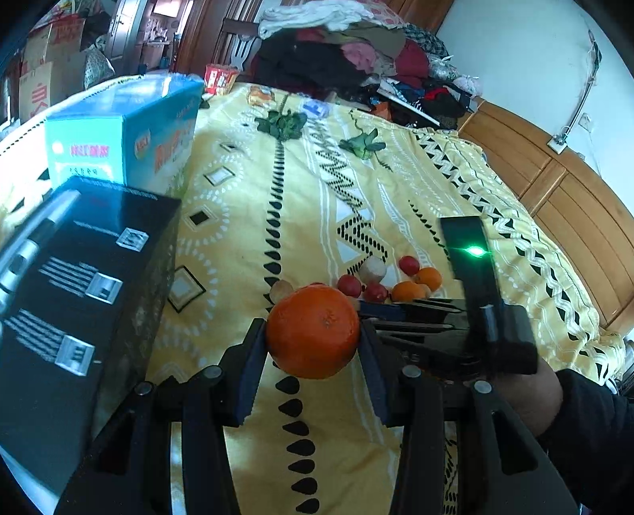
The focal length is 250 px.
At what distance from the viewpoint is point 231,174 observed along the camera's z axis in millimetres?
326

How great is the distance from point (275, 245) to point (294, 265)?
32mm

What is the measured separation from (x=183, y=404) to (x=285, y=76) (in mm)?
1498

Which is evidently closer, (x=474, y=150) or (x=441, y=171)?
(x=441, y=171)

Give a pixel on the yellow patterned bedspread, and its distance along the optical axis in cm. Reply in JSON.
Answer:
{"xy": [252, 221], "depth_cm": 28.4}

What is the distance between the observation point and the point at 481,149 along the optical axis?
2.994ft

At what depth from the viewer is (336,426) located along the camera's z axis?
6.29 inches

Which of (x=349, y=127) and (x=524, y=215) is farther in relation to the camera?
(x=349, y=127)

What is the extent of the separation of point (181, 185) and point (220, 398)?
0.902 feet

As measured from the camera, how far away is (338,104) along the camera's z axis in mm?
1172

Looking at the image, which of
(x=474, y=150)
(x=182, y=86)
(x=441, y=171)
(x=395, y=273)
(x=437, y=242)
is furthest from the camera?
(x=474, y=150)

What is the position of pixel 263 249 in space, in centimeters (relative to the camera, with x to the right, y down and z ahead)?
(-5.9, -0.9, 26.4)

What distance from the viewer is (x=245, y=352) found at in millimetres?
86

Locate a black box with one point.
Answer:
(84,285)

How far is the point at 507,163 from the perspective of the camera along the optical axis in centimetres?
86.0

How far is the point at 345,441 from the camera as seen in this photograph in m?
0.15

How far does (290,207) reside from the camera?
336mm

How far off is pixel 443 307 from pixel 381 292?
0.08m

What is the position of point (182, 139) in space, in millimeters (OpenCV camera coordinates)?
(-142, -126, 210)
